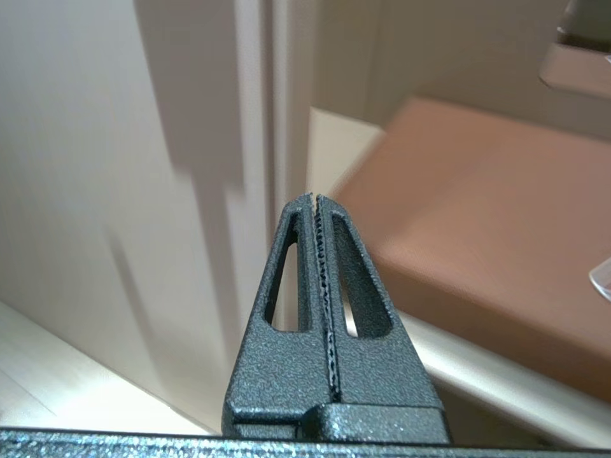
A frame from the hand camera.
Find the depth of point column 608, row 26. 68.2 centimetres
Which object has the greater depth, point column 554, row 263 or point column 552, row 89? point column 552, row 89
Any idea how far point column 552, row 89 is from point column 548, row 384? 49.2 centimetres
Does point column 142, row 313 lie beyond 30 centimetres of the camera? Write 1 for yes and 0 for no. 1
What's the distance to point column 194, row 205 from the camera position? 37.1 centimetres
